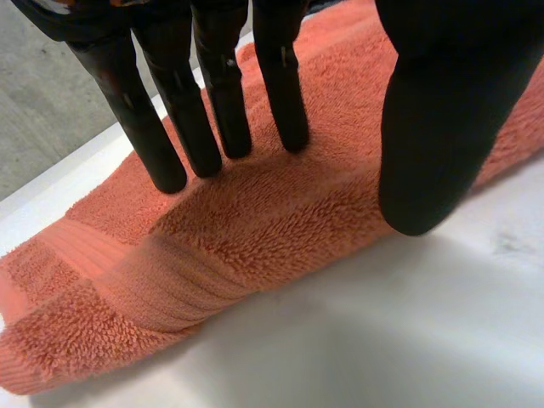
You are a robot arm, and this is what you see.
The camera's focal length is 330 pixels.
quick q: the spot at x=31, y=86 farther from cam than the spot at x=25, y=218? (Y/N)
Y
What's the camera depth reading for the spot at x=48, y=160?
22.6 in
Quick check: how far is the spot at x=31, y=86 from the spot at x=25, y=218?
11.8 in
Order the spot at x=115, y=154 and the spot at x=43, y=106 by distance to the camera: which is closest?
the spot at x=115, y=154
i need the depth for the spot at x=64, y=144
23.1 in
Measure the spot at x=60, y=59 to the spot at x=64, y=144, straight line.
5.7 in
What is the distance between the camera and the spot at x=60, y=59?
22.4 in
